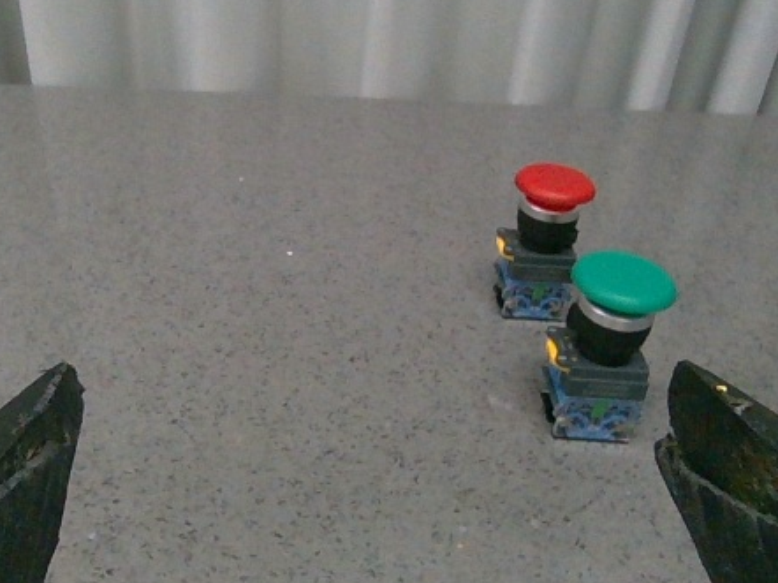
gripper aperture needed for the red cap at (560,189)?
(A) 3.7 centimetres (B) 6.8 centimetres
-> (A) 3.7 centimetres
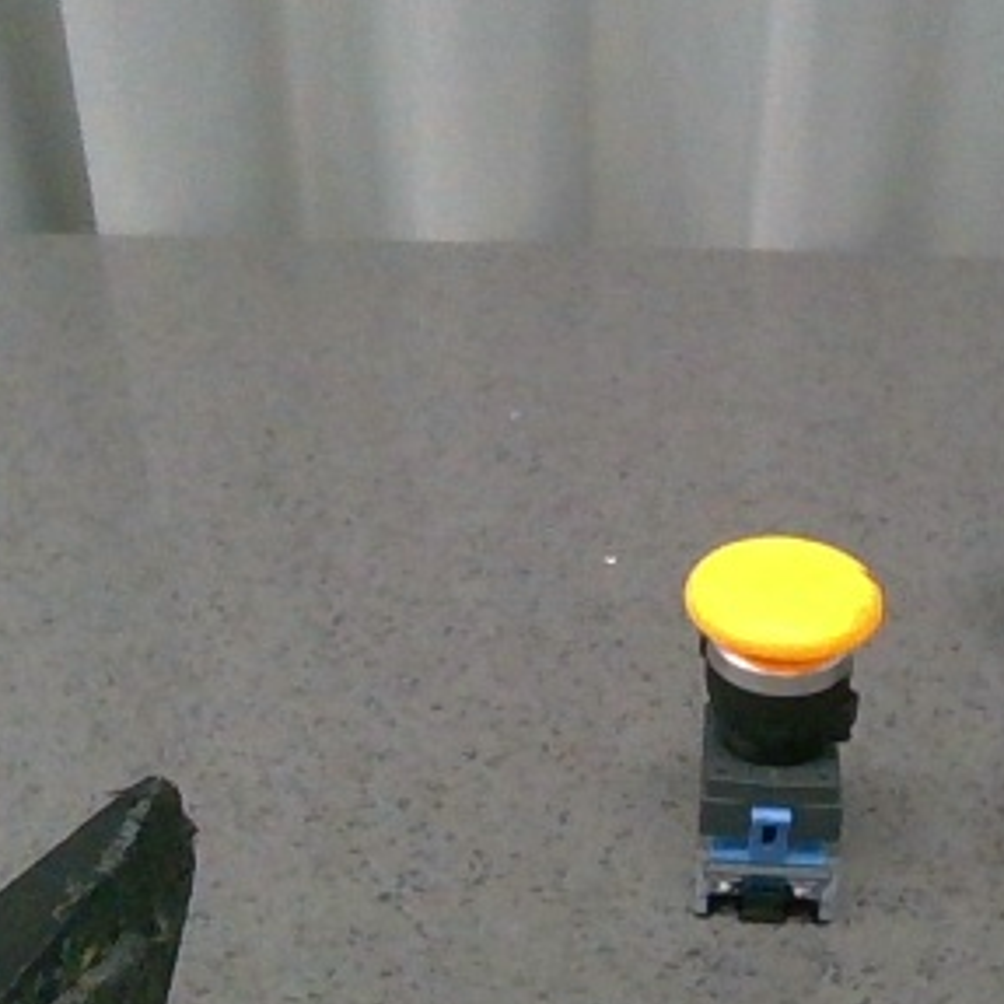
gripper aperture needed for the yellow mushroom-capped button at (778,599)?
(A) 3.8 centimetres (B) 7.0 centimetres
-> (A) 3.8 centimetres
